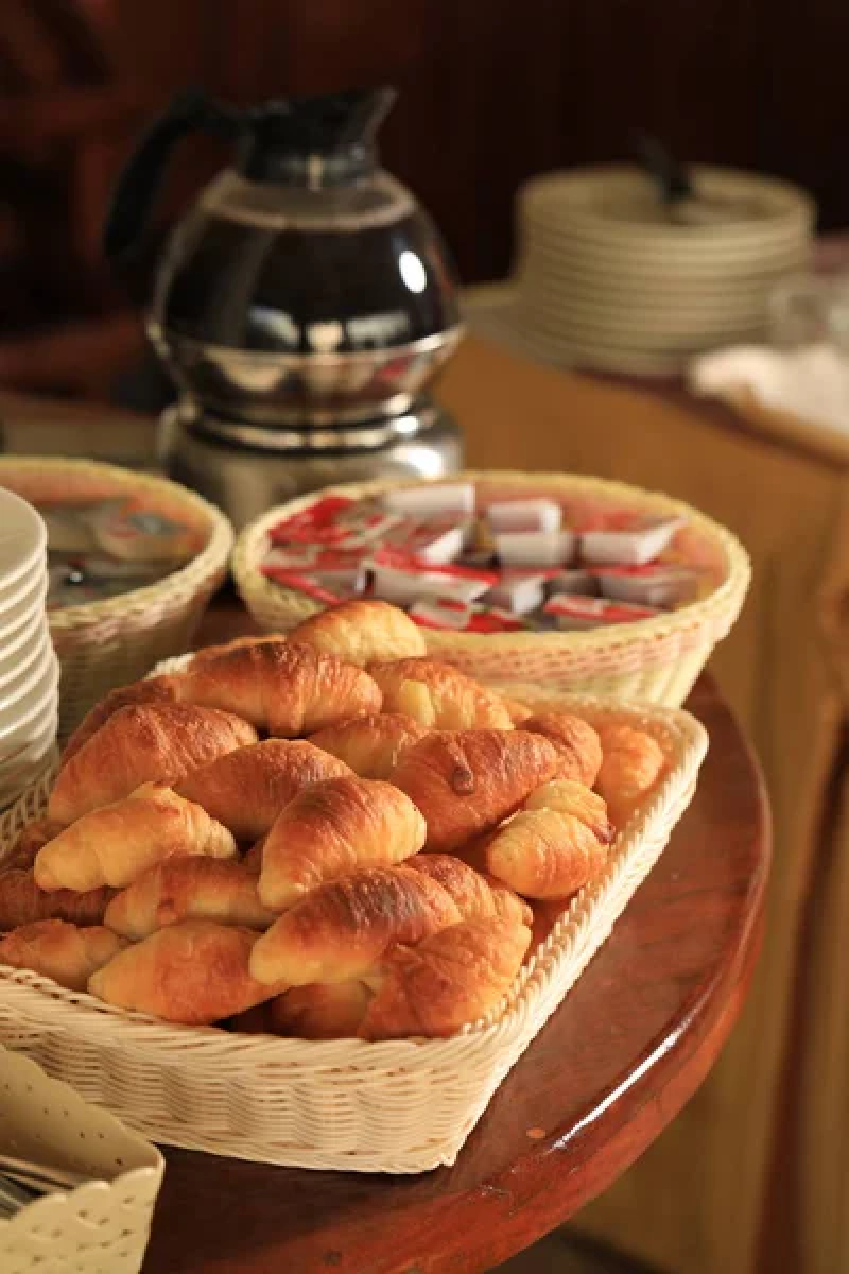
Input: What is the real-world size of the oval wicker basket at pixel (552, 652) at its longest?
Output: Approximately 0.23m.
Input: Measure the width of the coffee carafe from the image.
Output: Around 0.16m across.
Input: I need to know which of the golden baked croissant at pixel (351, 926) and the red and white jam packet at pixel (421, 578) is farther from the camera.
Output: The farther one is the red and white jam packet.
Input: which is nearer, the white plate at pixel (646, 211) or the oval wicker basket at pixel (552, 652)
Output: The oval wicker basket.
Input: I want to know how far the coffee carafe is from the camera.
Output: I'd estimate 1.45m.
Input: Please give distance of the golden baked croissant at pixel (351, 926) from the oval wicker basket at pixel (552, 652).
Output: That's roughly 0.27m.
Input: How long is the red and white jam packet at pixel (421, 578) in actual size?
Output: Roughly 0.06m.
